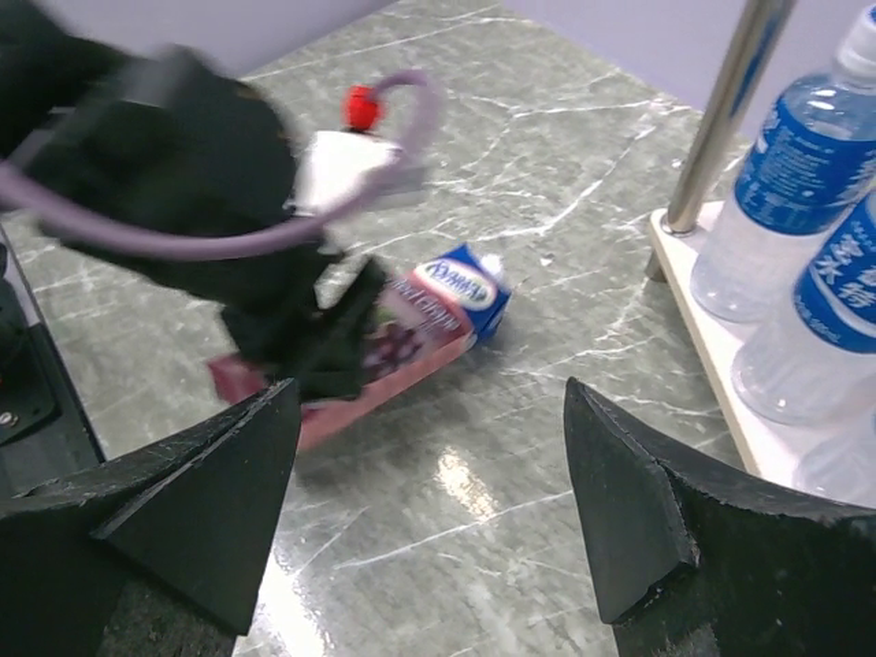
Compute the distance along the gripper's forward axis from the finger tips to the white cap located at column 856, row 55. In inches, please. 7.2in
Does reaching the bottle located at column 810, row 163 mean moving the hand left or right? right
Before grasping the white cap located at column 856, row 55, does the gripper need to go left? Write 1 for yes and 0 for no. 0
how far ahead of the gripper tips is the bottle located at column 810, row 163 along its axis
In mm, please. 168mm
